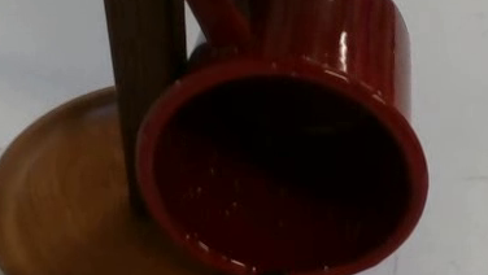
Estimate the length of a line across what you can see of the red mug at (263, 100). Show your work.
Physical size ~ 7.6 cm
Endpoints: (175, 83), (412, 130)
Size in pixels = sqrt((412 - 175)**2 + (130 - 83)**2) = 242 px
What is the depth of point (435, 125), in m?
0.42
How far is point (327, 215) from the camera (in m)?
0.32
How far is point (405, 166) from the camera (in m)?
0.26
